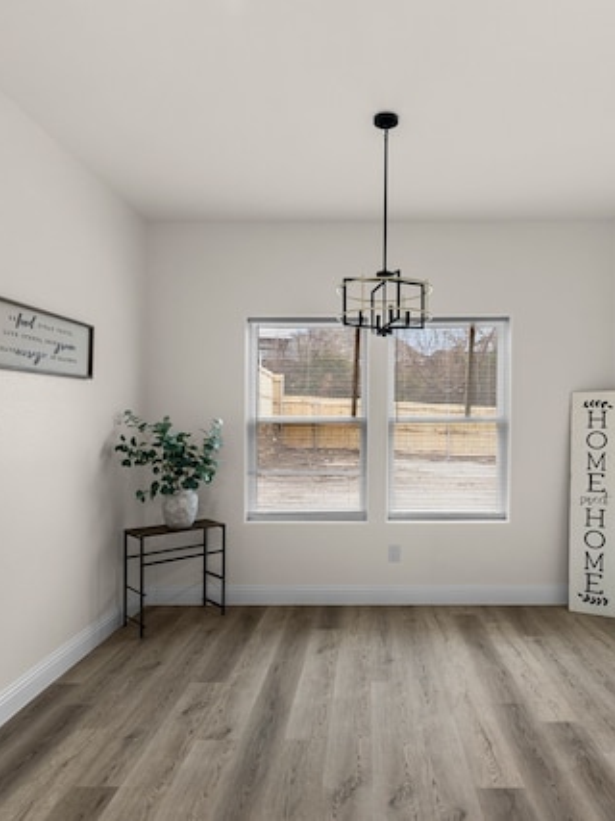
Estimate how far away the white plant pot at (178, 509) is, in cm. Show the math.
Edge pixels: (180, 490), (180, 529)
Physical span ≈ 25.4 cm
Span in pixels = 529 - 490 = 39 px
Focal length ≈ 630 px
Depth = focal length * physical span / span in pixels = 630 * 25.4 / 39 = 410.3 cm
